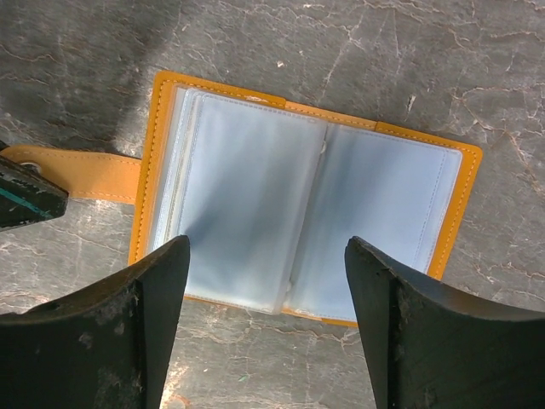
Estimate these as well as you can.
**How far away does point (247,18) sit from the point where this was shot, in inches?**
Estimated at 5.7 inches.

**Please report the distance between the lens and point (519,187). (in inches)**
That's 6.8 inches.

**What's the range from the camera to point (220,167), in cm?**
I'd estimate 15.2 centimeters.

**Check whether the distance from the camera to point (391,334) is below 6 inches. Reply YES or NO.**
YES

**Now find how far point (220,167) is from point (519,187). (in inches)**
Best guess: 6.1 inches.

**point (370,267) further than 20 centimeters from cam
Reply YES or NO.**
NO

